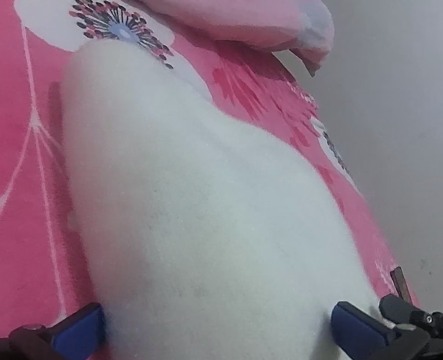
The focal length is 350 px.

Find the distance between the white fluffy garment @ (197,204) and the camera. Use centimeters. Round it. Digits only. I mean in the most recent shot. 15
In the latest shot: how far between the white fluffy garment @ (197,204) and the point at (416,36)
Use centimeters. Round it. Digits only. 171
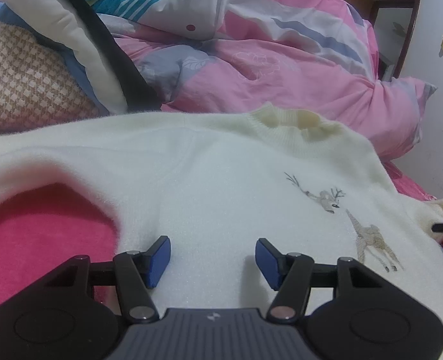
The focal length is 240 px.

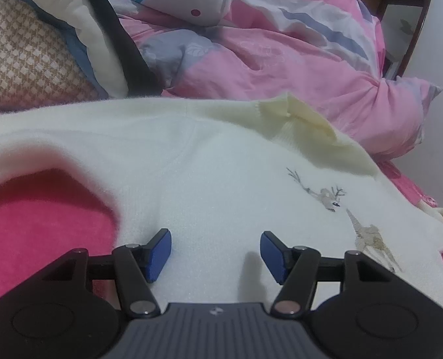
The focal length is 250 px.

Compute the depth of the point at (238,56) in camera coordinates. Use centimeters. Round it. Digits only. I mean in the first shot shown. 60
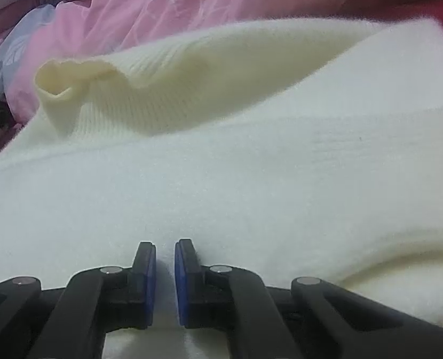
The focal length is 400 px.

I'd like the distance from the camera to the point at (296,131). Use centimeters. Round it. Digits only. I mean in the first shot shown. 63
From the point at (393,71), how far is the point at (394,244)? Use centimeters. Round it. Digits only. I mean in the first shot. 80
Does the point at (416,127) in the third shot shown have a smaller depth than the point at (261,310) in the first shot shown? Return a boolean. False
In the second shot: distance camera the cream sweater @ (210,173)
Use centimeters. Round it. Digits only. 24
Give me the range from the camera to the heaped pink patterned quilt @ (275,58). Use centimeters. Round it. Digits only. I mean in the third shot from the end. 47
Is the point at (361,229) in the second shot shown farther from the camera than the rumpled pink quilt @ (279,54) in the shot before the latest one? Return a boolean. False
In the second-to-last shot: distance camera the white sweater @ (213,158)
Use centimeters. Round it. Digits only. 25
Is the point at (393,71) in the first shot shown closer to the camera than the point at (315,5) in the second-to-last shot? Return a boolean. False
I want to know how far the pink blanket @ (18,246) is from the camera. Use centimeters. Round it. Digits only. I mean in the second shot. 11
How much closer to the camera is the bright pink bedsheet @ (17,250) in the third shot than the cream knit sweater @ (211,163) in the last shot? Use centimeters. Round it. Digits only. 8
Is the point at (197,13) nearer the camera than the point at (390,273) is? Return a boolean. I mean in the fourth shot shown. False
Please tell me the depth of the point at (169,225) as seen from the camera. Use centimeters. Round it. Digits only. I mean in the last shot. 16
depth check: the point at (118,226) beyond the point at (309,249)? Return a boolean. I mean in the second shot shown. False
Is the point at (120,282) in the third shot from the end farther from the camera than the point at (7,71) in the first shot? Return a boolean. False
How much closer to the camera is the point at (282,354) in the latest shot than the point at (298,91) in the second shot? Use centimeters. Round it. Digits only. 37
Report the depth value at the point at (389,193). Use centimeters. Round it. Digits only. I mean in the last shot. 14
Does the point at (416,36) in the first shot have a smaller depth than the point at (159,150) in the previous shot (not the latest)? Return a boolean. False
